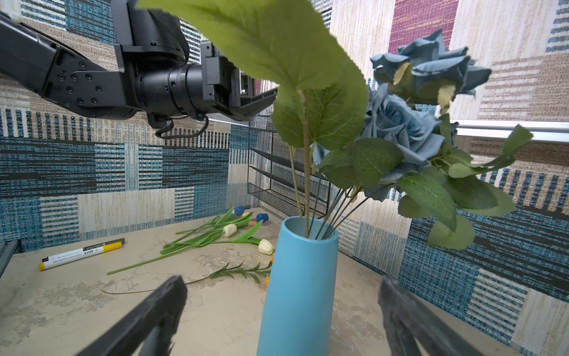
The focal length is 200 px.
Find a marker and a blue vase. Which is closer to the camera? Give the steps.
Marker: at (66, 257), depth ≈ 45.3 cm
Blue vase: at (299, 302), depth ≈ 22.3 cm
Depths: 22.3 < 45.3
Closer to the camera: blue vase
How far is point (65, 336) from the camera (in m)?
0.31
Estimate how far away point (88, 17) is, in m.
0.52
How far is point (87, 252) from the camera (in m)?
0.48
